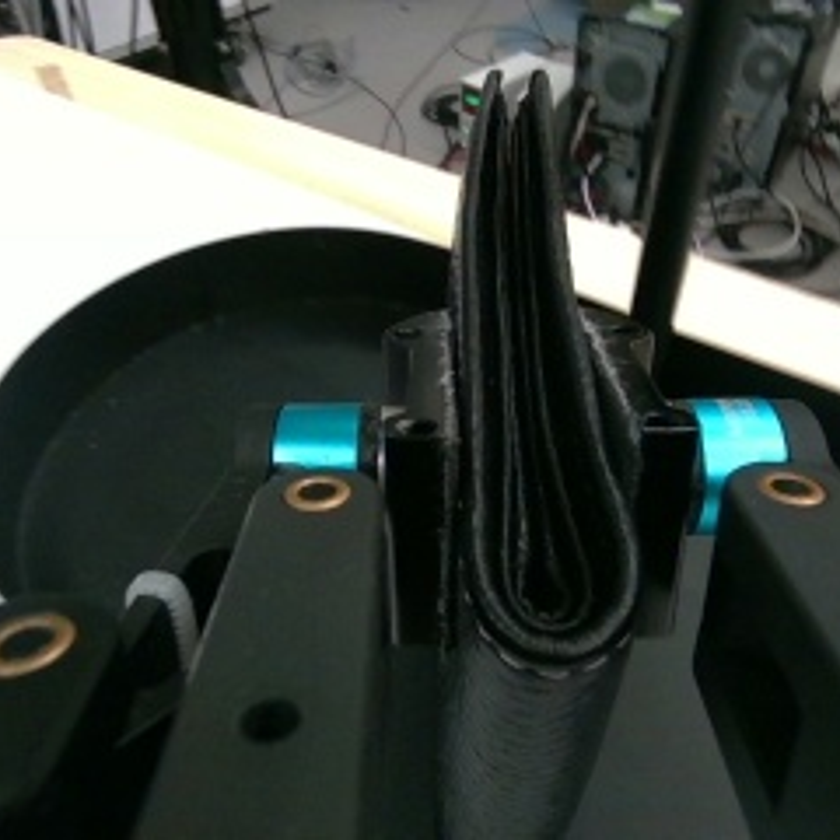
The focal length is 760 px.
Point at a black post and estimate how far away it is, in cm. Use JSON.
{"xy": [701, 75], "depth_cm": 14.9}
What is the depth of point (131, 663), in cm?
6.3
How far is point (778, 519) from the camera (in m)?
0.07
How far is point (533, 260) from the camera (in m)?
0.10
